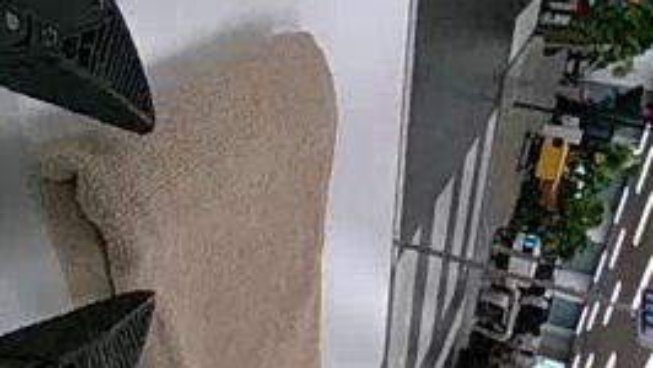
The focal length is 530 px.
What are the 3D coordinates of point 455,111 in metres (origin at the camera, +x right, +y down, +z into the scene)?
(1.108, -0.617, 4.557)

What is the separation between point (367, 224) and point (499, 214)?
27.968 ft

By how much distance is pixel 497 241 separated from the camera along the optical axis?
834.2cm

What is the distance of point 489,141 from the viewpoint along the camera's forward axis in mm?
6335

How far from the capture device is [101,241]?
0.209m

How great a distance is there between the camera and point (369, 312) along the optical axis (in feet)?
2.056

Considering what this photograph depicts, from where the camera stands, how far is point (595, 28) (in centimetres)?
820.3

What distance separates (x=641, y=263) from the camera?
29.386 ft

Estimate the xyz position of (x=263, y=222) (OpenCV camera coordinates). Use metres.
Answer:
(-0.035, 0.022, 0.304)

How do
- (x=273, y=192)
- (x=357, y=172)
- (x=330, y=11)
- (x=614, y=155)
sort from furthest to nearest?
1. (x=614, y=155)
2. (x=357, y=172)
3. (x=330, y=11)
4. (x=273, y=192)

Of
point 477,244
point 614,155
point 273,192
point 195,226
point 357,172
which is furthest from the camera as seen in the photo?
point 614,155

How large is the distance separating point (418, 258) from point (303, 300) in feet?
13.922

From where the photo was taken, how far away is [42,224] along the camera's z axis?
22.3 centimetres

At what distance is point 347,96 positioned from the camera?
43.0cm

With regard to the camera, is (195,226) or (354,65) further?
(354,65)

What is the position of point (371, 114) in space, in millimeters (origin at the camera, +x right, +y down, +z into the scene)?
(42, -63, 484)

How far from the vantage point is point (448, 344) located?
284.60 inches

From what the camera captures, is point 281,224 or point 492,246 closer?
point 281,224

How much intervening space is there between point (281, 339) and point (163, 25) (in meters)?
0.219

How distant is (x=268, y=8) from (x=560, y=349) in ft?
43.621

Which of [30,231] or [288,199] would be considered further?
[288,199]

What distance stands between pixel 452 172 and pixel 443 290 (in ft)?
5.160

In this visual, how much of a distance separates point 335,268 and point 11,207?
325 mm
